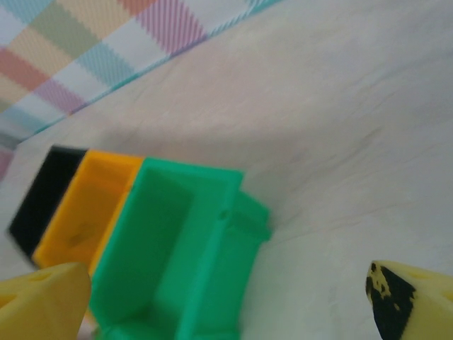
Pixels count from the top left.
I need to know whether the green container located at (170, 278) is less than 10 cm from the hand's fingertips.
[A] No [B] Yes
A

